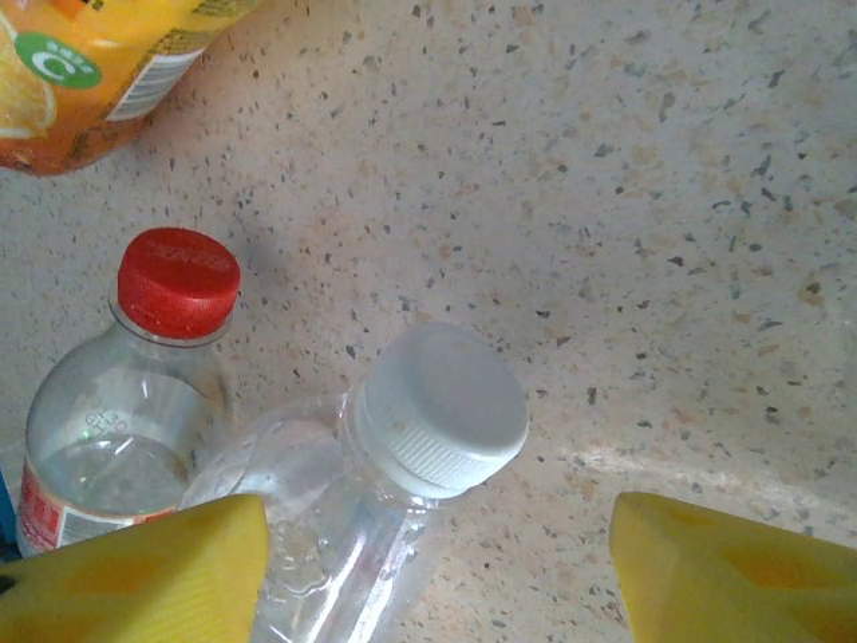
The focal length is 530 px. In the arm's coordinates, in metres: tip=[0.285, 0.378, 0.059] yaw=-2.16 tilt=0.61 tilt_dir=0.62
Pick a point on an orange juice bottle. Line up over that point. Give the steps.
Orange juice bottle: pixel (87, 66)
Going straight down, the gripper lands at: (539, 426)
Error right in the image ~ -0.099 m
Error up in the image ~ 0.088 m
Image right, in the arm's axes = (cos(yaw), sin(yaw)) = (cos(-2.16), sin(-2.16)) = (-0.556, -0.831)
Image up, in the arm's axes = (-sin(yaw), cos(yaw)) = (0.831, -0.556)
Move = error right * image right + error up * image up = -0.099 * (-0.556, -0.831) + 0.088 * (0.831, -0.556) = (0.128, 0.033) m
Goal = tip + move = (0.285, 0.378) + (0.128, 0.033) = (0.413, 0.411) m
Length of the move = sqrt(0.128**2 + 0.033**2) = 0.132 m
Already lined up (within 0.02 m)? 0.132 >= 0.02, so no
